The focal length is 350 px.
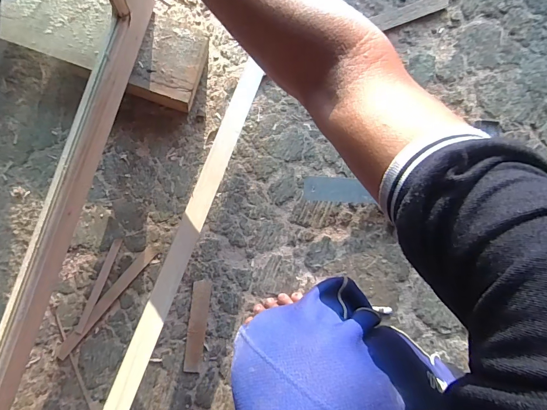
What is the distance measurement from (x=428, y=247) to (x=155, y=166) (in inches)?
18.57

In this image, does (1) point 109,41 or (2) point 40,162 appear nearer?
(1) point 109,41

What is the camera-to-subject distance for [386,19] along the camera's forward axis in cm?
63.0

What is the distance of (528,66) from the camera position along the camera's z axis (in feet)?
2.183

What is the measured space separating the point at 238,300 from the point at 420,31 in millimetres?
583

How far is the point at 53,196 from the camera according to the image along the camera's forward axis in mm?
424

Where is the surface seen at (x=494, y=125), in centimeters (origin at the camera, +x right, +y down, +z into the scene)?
(39.3, -14.2, 65.2)

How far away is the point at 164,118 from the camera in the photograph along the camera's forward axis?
0.578m

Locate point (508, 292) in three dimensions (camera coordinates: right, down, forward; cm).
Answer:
(10.8, 4.0, 16.9)

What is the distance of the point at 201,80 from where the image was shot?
0.585m

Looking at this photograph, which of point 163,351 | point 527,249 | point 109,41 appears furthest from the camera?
point 163,351

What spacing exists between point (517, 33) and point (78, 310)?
0.912 m

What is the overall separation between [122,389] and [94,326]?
0.676 feet

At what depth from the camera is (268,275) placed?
1.968 feet

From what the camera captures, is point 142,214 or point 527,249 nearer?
point 527,249

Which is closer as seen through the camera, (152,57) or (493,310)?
(493,310)

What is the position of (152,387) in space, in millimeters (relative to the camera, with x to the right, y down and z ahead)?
(-202, 302, 563)

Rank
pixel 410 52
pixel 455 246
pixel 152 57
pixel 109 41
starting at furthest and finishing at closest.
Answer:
pixel 410 52
pixel 152 57
pixel 109 41
pixel 455 246

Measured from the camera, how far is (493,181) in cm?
19.4

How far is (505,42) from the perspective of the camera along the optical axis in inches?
26.15

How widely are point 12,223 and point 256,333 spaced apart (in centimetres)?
49.9

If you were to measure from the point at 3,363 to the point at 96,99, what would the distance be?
0.355 m

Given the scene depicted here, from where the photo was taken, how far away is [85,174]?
461mm
